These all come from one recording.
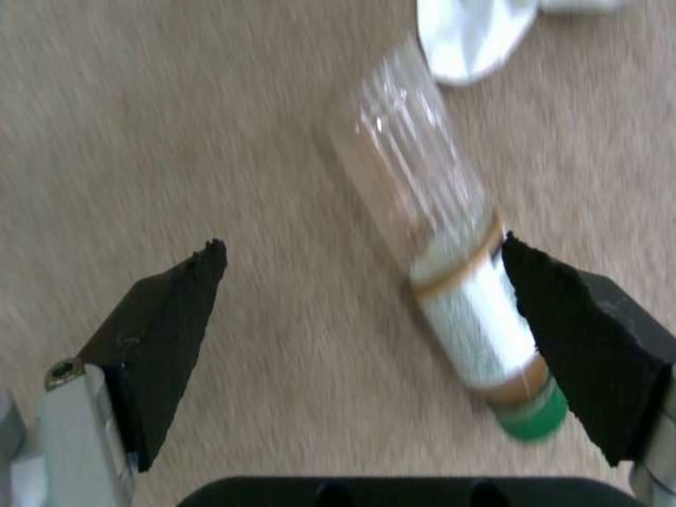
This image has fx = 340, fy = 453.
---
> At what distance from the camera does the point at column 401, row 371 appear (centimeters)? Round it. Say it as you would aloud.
twenty-one centimetres
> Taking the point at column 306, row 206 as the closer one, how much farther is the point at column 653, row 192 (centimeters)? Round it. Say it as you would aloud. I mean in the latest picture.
eight centimetres
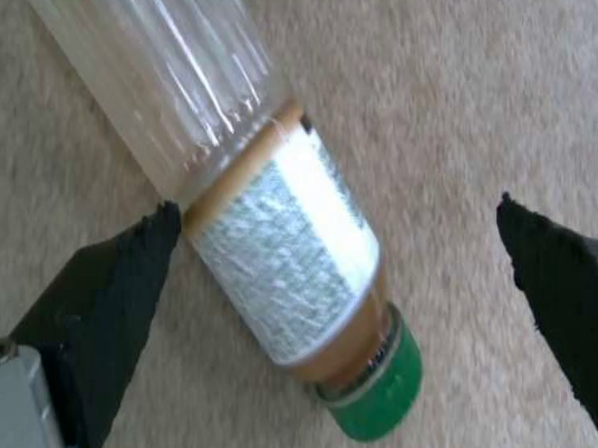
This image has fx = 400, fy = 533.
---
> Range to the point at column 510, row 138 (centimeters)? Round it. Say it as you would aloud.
twenty-three centimetres
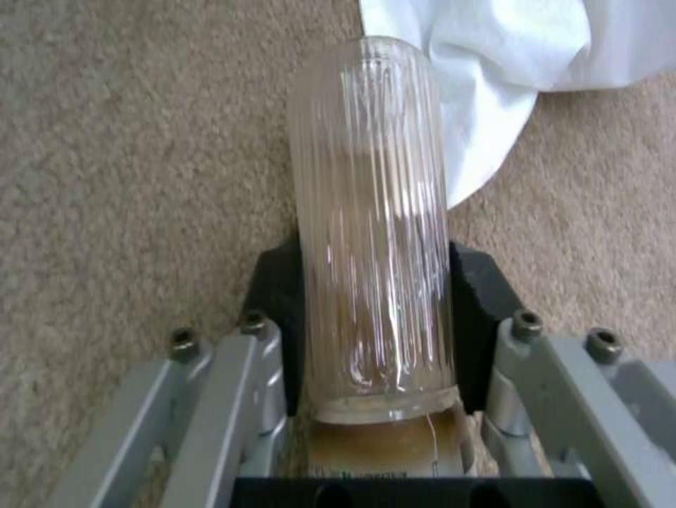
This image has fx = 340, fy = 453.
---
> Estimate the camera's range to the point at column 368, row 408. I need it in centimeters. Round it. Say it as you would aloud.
nine centimetres
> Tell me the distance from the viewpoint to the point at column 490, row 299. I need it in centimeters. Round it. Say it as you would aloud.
nine centimetres
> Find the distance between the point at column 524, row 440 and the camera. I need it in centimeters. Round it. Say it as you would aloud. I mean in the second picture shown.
twenty-two centimetres
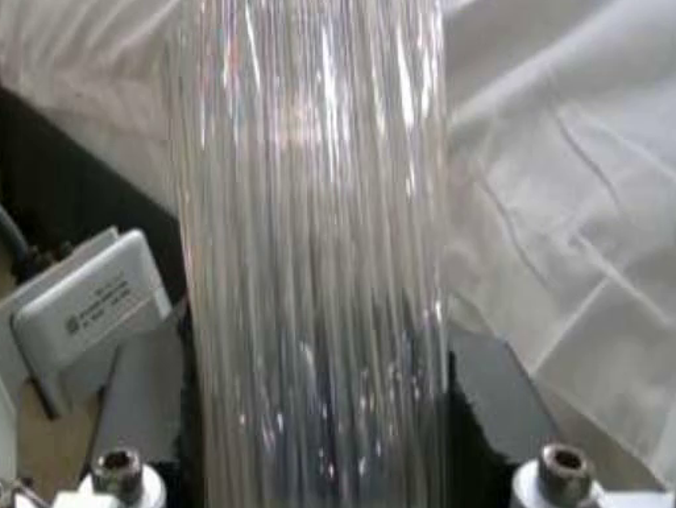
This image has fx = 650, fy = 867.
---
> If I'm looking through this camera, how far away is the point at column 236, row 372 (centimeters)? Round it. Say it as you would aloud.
nine centimetres
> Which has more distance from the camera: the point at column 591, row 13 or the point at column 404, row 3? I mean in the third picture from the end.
the point at column 591, row 13
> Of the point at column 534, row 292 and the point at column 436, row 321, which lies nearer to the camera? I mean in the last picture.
the point at column 436, row 321
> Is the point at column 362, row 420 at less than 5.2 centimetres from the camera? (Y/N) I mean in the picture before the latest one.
N
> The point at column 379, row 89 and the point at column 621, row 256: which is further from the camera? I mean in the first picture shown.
the point at column 621, row 256
